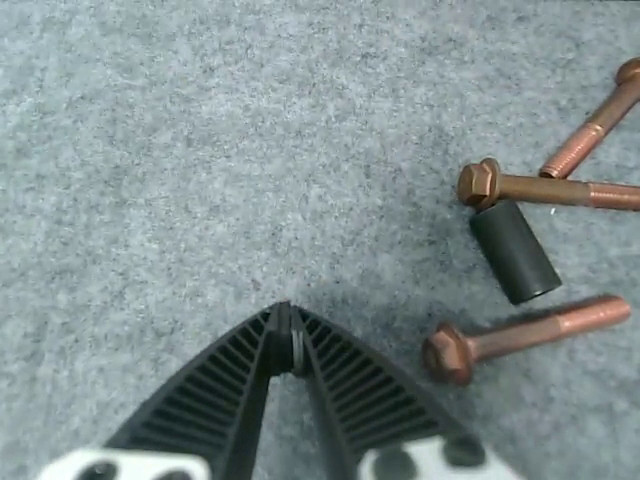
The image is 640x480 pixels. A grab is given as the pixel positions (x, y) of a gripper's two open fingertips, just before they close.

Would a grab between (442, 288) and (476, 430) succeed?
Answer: Yes

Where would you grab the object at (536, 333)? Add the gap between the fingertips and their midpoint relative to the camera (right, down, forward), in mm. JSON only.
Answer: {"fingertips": [[405, 365], [639, 304]], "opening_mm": 88, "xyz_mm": [72, 33, 157]}

